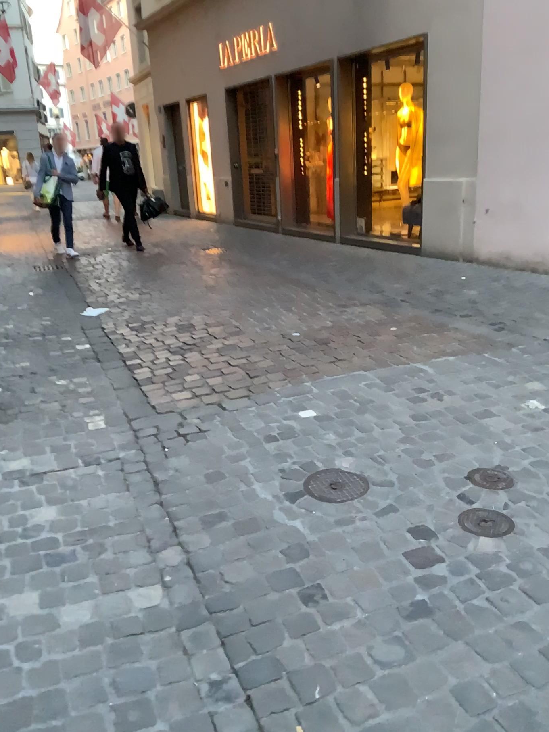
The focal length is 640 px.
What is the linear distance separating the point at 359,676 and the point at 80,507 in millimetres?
1281

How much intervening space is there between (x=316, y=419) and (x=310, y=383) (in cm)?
51

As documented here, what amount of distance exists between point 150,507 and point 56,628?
2.22 feet

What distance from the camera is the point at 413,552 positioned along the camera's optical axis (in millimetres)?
2050

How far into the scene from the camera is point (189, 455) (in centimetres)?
285

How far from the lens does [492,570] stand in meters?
1.93

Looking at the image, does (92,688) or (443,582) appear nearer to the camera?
(92,688)

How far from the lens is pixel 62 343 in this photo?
4.71 m

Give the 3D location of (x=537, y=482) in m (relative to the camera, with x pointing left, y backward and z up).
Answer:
(-0.98, -2.41, -0.44)

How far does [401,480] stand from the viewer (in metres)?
2.50

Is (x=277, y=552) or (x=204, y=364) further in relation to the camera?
(x=204, y=364)

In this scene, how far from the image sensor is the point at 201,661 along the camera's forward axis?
170 centimetres

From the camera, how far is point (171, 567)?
2079mm

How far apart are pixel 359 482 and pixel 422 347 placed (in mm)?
1812

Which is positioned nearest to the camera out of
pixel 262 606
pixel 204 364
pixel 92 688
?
pixel 92 688

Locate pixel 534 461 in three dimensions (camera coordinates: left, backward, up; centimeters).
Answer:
(-104, -257, -38)

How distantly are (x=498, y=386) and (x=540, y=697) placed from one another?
2064 mm

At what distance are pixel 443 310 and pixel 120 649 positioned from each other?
3.84 m

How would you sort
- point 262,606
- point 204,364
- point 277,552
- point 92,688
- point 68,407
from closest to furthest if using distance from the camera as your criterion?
point 92,688 < point 262,606 < point 277,552 < point 68,407 < point 204,364

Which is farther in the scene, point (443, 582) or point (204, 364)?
point (204, 364)

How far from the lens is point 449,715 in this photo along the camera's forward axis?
1488 mm

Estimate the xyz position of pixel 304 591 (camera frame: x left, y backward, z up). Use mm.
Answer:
(-90, -1918, -671)

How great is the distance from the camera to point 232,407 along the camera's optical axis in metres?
3.34
